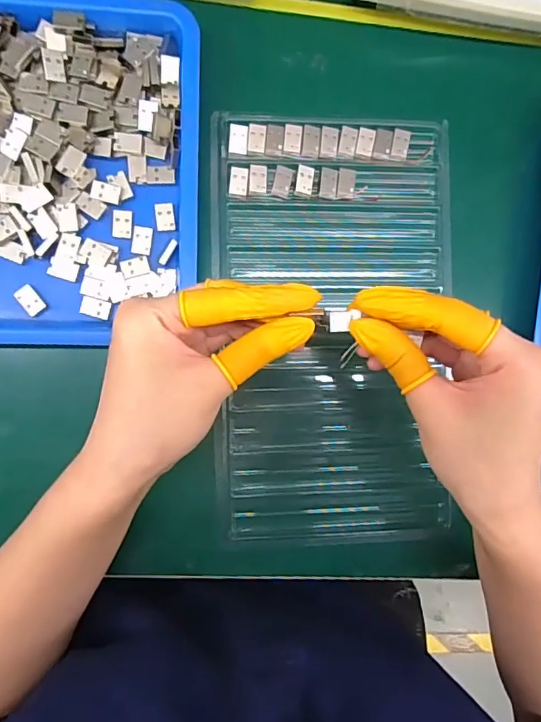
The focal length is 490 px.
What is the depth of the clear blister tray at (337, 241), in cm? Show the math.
Endpoints: (329, 119), (335, 544)
Real size ~ 29.4 cm
Size in the image = sqrt((335 - 329)**2 + (544 - 119)**2) = 425 px
Depth = focal length * real size / size in the image = 490 * 29.4 / 425 = 33.9 cm
